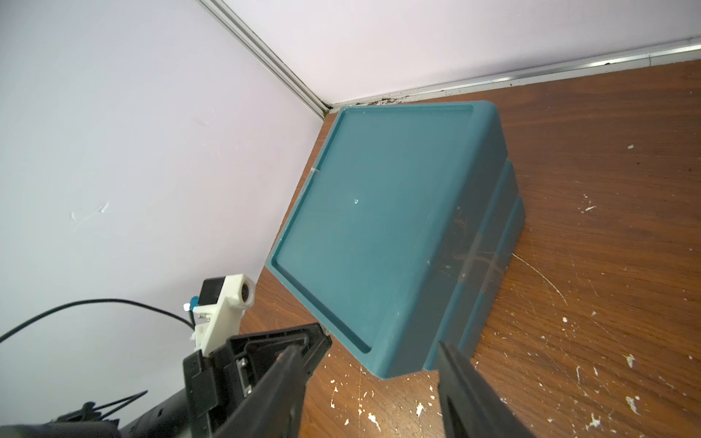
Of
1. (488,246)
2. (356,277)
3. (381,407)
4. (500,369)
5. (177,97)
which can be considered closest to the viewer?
(356,277)

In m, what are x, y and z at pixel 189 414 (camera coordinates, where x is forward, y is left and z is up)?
(0.177, 0.122, -0.132)

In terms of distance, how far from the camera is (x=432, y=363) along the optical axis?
215mm

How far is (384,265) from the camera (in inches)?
7.71

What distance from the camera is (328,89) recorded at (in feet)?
2.287

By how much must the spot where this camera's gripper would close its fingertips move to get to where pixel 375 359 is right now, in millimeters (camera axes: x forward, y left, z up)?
(77, -8, -40)

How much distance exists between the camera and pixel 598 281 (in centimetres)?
28.0

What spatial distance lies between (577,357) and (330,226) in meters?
0.301

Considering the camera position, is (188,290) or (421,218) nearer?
(421,218)

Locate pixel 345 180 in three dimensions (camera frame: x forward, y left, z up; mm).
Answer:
(261, 12, 39)

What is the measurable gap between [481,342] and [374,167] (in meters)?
0.262

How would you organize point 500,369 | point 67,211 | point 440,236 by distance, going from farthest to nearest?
1. point 67,211
2. point 500,369
3. point 440,236

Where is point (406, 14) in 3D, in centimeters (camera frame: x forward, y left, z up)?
(40.1, -8.1, 31.4)

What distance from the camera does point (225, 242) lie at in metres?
0.674

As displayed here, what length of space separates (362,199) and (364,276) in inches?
2.78

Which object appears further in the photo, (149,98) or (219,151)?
(219,151)

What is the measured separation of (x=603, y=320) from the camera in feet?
0.874

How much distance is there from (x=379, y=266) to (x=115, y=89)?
634 millimetres

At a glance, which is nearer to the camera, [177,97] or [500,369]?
[500,369]

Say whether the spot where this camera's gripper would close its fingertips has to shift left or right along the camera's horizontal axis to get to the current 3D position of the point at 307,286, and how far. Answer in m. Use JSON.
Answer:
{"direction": "left", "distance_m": 0.054}

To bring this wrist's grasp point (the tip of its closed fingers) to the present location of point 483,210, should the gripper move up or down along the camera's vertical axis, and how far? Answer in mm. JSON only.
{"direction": "up", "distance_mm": 59}

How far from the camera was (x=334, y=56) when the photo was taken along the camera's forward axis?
22.08 inches

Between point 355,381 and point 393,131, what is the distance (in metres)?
0.378

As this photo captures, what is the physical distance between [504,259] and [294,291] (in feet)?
0.855

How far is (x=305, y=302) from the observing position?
0.229 m

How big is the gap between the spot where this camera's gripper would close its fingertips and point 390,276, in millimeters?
98

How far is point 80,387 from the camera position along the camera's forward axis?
521mm
